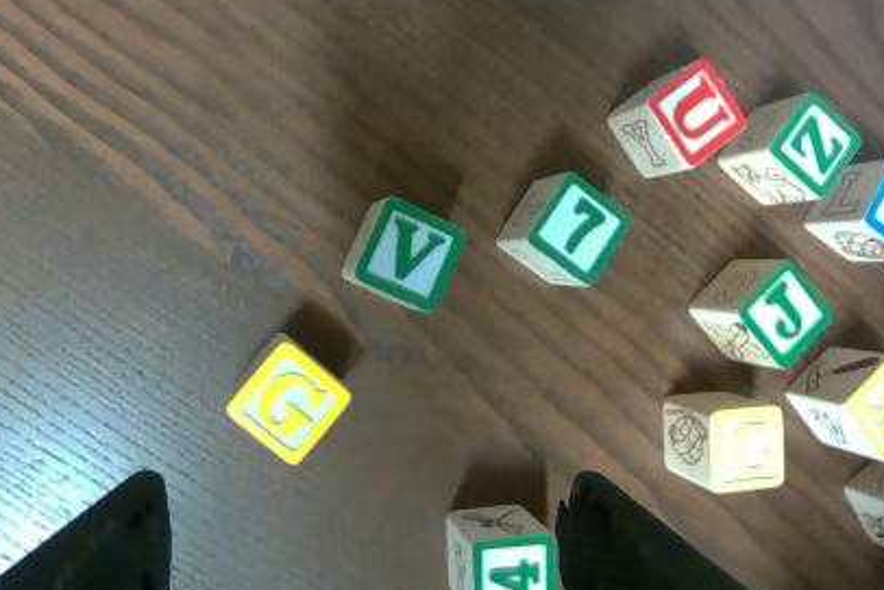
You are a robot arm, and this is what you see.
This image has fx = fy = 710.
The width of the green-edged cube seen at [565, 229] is 0.038 meters.
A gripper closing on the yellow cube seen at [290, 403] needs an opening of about 0.031 meters.
